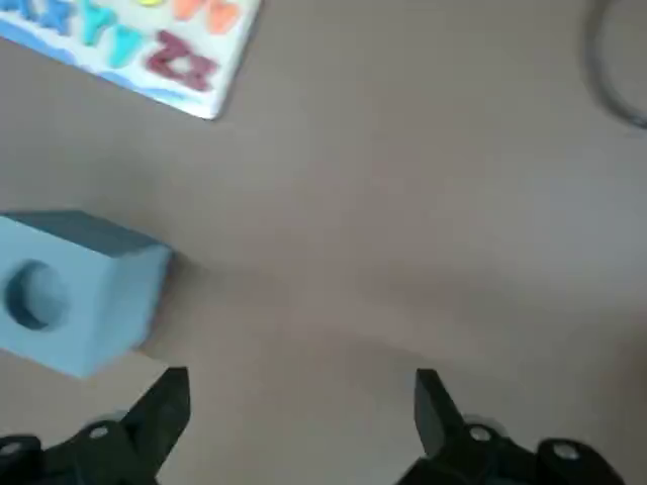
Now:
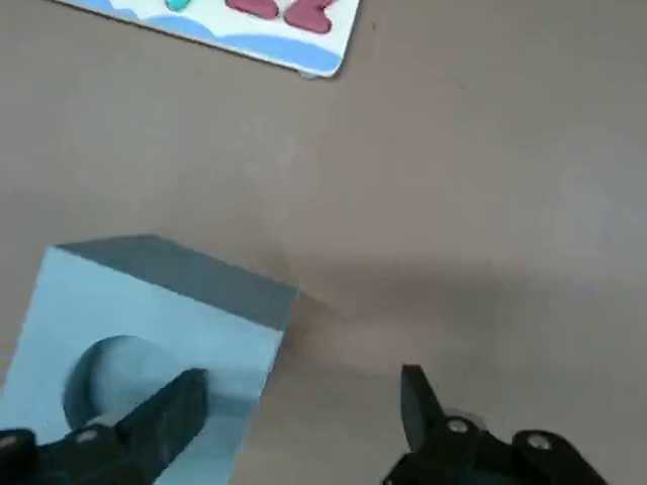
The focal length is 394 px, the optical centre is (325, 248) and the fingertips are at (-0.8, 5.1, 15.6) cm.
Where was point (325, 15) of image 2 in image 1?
[207, 80]
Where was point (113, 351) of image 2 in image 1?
[35, 273]
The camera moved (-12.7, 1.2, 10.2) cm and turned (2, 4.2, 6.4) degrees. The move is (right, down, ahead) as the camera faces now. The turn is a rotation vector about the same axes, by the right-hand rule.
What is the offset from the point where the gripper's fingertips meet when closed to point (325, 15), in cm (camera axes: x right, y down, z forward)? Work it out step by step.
In image 1: (207, 80)
Lens distortion: small
With the camera's turn undone = (207, 80) rotated by (-2, -4.2, -6.4) degrees = (159, 108)
Parallax in x = 159 - 325 = -166 px
Pixels from centre = 159 - 325 = -166 px
Depth = (focal length * move right - pixels from centre * move ahead) / parallax = (394 * (-12.7) - (-166) * 10.2) / (-166) = (-5003.8 - (-1693.2)) / (-166) = -3310.6 / (-166) = 19.9 cm
Right of the camera = (x - centre x) * depth / focal length = (325 - 325) * 19.9 / 394 = 0.0 cm
Down from the camera = (y - centre y) * depth / focal length = (15 - 248) * 19.9 / 394 = -11.8 cm
Offset = (right, down, depth) - fingertips = (0.0, -11.8, 19.9) - (-0.8, 5.1, 15.6) = (0.8, -16.9, 4.3) cm
Would the fingertips close on that exact spot? no
